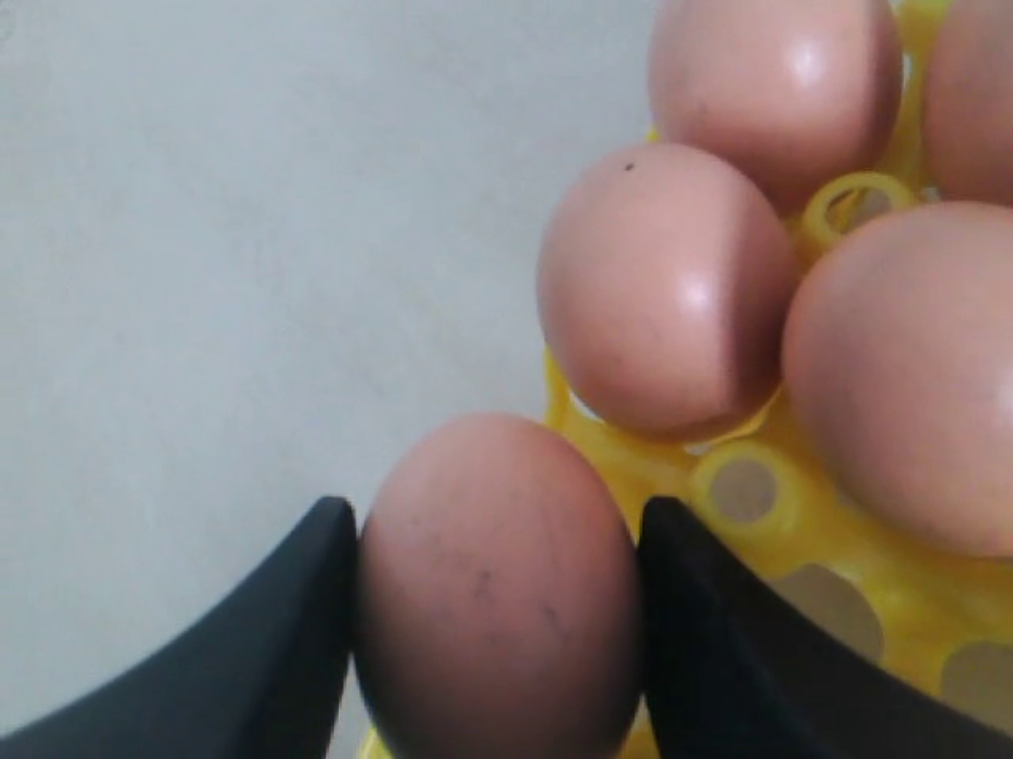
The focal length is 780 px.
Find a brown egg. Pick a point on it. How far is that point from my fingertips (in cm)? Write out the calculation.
Where the fingertips would meet: at (500, 555), depth ≈ 12.0 cm
Brown egg: at (500, 636), depth ≈ 9.5 cm
Ahead = object depth - fingertip depth = 9.5 - 12.0 = -2.5 cm
Right of the fingertips ≈ 0.0 cm
Down from the fingertips ≈ 0.3 cm
Straight-line distance = √(ahead² + right² + down²) = √((-2.5)² + 0.0² + 0.3²) = 2.5 cm
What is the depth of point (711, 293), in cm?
11.6
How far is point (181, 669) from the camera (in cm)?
7.3
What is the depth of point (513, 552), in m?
0.10
